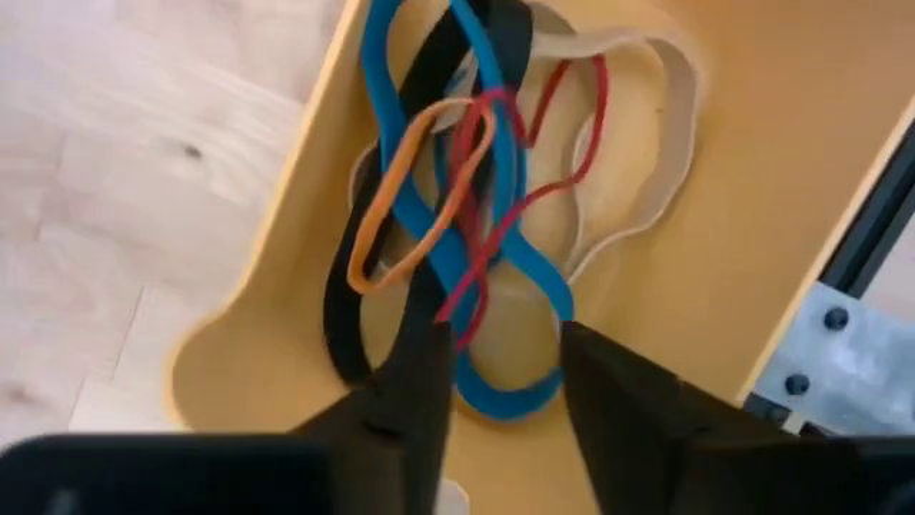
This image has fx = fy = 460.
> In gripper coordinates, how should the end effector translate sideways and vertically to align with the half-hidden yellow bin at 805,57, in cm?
right: 8.8 / up: 6.4
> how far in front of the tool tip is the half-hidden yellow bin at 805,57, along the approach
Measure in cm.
4.8
